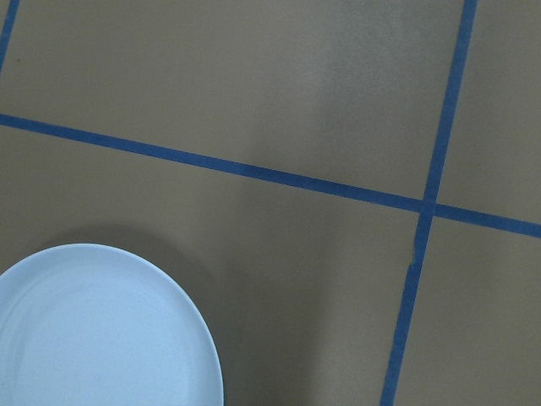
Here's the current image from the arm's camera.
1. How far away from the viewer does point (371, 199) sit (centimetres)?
I'd say 31.1 centimetres.
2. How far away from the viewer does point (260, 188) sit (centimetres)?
I'd say 32.3 centimetres.
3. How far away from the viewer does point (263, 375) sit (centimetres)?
I'd say 31.5 centimetres.
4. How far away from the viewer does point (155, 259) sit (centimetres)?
I'd say 33.3 centimetres.
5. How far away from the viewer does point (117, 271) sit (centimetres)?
I'd say 32.2 centimetres.
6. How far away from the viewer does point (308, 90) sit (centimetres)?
I'd say 32.3 centimetres.
